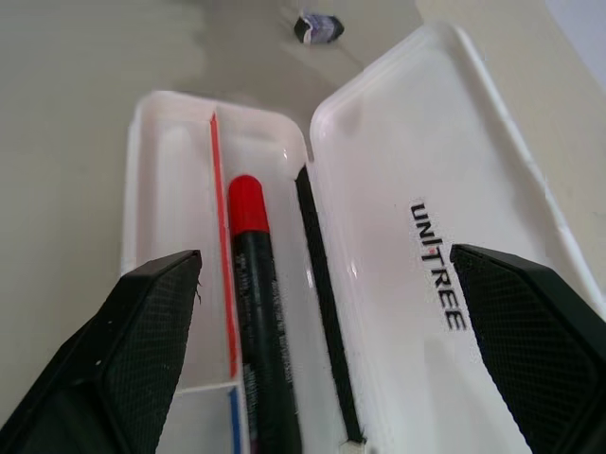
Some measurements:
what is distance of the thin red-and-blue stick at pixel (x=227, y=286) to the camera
Looks like 157 mm.

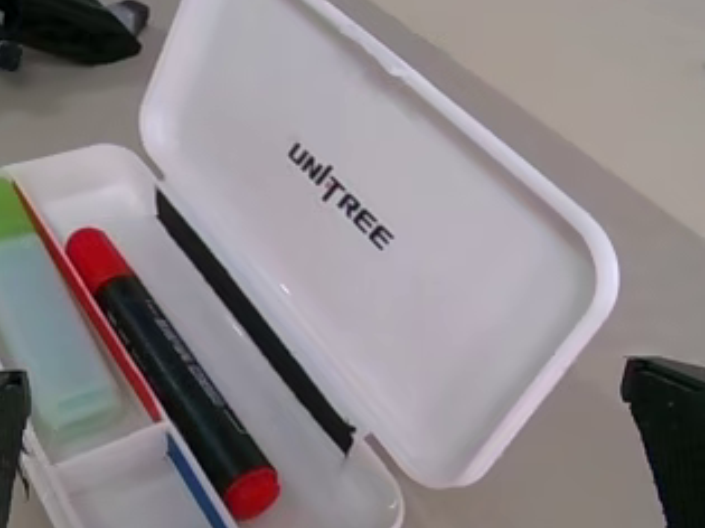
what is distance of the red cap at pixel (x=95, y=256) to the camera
Looks like 296 mm.

